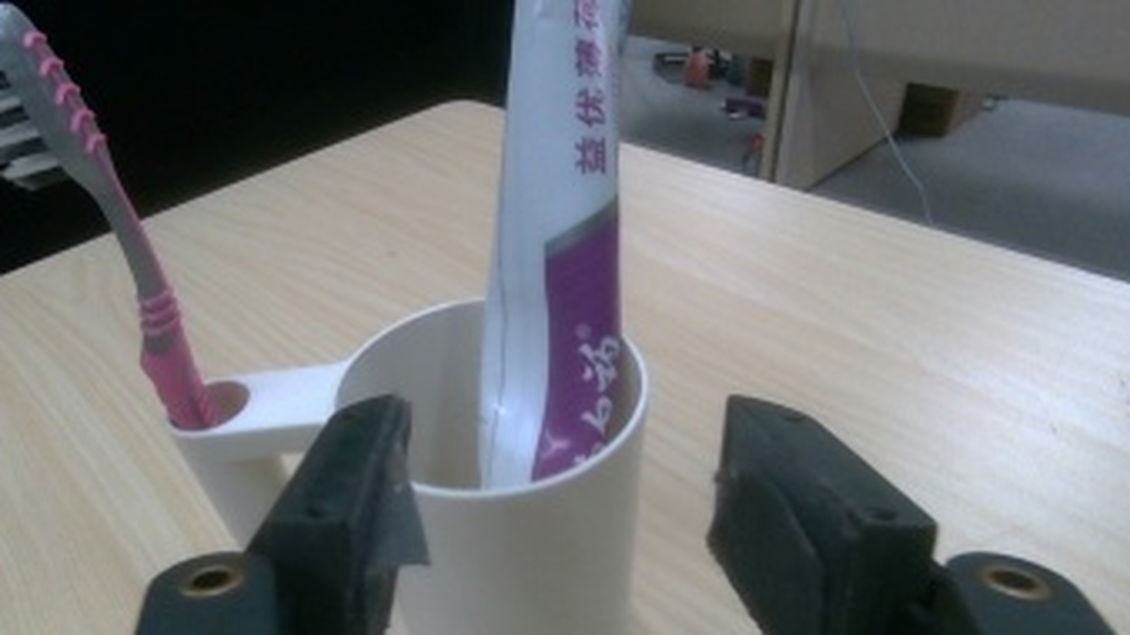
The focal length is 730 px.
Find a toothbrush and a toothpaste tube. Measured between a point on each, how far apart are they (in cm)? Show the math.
Toothbrush: pixel (28, 115), depth ≈ 12.7 cm
Toothpaste tube: pixel (549, 399), depth ≈ 18.5 cm
Offset in the image plane ≈ 10.8 cm
Depth offset = 18.5 − 12.7 = 5.8 cm
Total distance = √(offset in the image plane² + depth offset²) = √(10.8² + 5.8²) = 12.3 cm
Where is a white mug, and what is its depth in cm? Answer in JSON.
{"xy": [516, 603], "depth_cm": 17.5}
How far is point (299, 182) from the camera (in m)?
0.523
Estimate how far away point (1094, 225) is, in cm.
150.7
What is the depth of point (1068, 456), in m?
0.265
